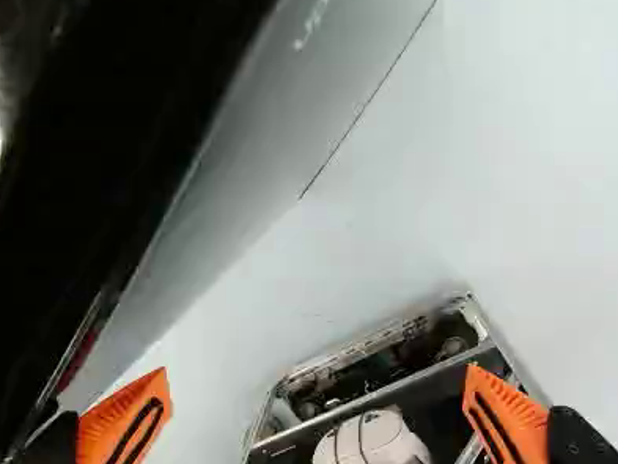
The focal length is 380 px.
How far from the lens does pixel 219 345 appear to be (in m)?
0.997

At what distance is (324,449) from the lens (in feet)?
1.812

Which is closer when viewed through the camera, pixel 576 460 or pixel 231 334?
pixel 576 460

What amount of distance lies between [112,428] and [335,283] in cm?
80.5

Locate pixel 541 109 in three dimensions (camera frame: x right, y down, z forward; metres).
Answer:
(0.466, -0.242, 0.791)

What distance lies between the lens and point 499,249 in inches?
33.62

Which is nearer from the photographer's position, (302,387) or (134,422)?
(134,422)

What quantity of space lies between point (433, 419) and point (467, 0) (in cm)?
76.9

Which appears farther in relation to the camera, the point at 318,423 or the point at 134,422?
the point at 318,423

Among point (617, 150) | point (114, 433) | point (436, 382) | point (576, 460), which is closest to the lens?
point (576, 460)

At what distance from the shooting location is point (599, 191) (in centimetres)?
80.6

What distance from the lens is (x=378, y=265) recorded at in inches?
35.30

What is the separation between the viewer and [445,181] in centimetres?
84.0

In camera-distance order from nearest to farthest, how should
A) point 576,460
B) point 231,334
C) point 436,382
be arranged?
point 576,460 < point 436,382 < point 231,334

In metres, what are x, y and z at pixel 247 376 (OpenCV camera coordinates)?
(-0.173, 0.405, 1.008)

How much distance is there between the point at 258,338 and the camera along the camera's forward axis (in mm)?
979

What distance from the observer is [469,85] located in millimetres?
799

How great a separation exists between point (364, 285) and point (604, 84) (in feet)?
2.046

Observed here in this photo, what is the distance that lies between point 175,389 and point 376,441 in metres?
0.737

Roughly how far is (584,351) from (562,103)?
0.579 metres

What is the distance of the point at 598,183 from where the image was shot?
2.635 feet

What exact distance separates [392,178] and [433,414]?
1.621 ft

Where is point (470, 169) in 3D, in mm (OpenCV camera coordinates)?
(346, -130, 829)
